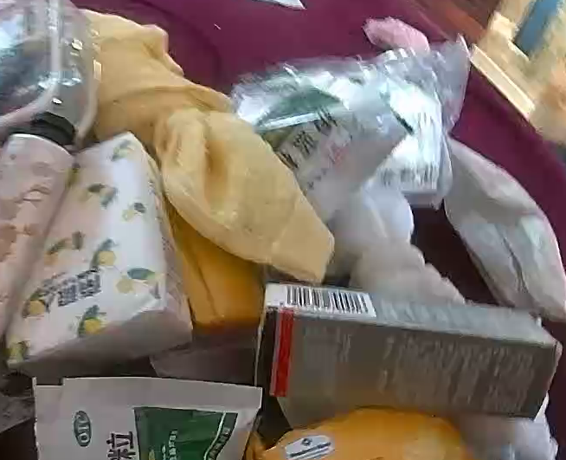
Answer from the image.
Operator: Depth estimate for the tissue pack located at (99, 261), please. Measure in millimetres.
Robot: 145 mm
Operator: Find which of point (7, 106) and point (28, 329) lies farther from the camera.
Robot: point (7, 106)
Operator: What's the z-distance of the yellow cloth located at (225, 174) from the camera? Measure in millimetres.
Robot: 182 mm
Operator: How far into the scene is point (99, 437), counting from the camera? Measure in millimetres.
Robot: 127 mm
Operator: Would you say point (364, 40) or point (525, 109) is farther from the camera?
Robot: point (525, 109)
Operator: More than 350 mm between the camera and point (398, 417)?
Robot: no
